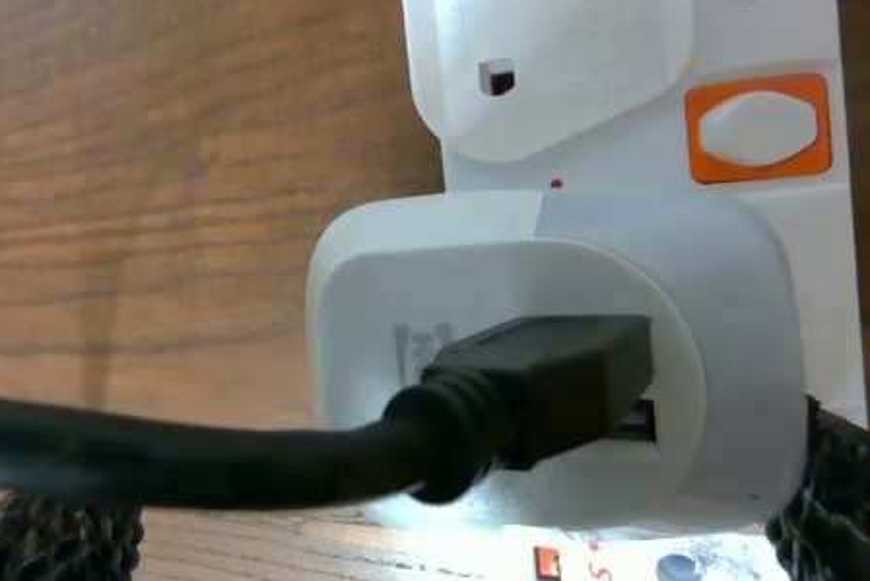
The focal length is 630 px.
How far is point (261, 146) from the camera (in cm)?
16.3
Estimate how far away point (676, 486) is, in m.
0.073
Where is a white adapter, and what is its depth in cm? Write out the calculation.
Position in the image: (624, 26)
Endpoints: (344, 216), (849, 216)
Size in pixels = 849 - 344 = 505 px
Physical size ≈ 7.7 cm
Depth = focal length * physical size / size in pixels = 630 * 7.7 / 505 = 9.6 cm
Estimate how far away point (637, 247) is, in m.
0.074
